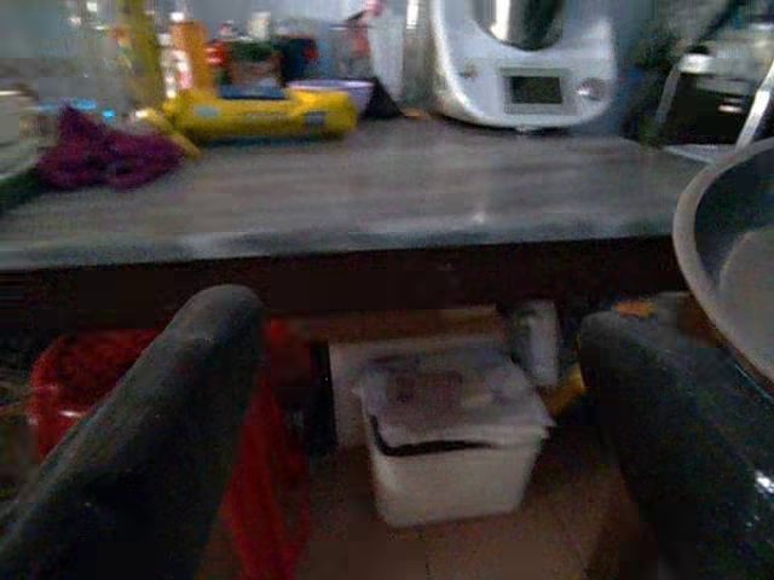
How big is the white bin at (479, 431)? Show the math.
Actual size ≈ 31.8 cm
Endpoints: (369, 447), (550, 422)
Size in pixels = sqrt((550 - 369)^2 + (447 - 422)^2) = 183 px
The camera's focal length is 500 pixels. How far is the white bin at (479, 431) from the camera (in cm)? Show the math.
Distance = focal length * actual size / size in pixels = 500 * 31.8 / 183 = 86.9 cm
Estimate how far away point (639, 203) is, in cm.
44.9
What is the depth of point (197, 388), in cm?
6.9
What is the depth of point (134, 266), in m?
0.369
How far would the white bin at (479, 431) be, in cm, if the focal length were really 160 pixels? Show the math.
Distance = focal length * actual size / size in pixels = 160 * 31.8 / 183 = 27.8 cm
